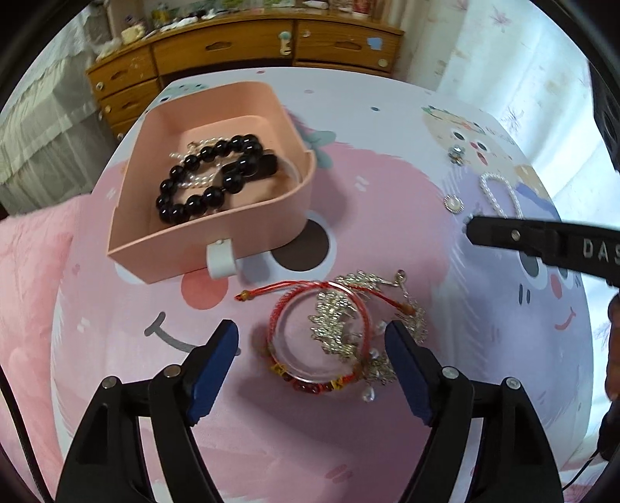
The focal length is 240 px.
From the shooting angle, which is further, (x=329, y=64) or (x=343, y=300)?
(x=329, y=64)

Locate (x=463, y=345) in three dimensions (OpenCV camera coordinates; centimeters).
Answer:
(11.2, 6.0, 14.0)

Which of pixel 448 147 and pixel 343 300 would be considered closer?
pixel 343 300

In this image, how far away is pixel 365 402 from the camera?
123 millimetres

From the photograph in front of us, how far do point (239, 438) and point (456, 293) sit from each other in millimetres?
180

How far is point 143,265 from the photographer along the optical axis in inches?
4.78

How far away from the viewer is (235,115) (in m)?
0.22

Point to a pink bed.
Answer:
(27,294)

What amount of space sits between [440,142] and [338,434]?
1.036 feet

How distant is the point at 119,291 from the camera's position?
138mm

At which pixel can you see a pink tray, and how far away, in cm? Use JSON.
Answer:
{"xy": [271, 217], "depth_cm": 12.8}

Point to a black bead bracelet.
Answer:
(211, 178)

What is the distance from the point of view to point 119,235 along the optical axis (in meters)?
0.11

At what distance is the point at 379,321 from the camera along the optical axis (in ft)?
0.47

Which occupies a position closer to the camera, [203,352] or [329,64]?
[203,352]

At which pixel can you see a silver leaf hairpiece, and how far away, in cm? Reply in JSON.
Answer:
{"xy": [341, 325], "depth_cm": 14.2}

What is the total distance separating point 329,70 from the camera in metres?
0.30

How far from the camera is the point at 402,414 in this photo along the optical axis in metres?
0.12

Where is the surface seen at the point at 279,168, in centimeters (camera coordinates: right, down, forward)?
(-2.4, -7.7, 18.3)

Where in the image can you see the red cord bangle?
(316,341)

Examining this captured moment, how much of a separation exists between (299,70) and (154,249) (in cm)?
36.7

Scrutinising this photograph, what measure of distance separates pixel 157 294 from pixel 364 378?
14.7 cm
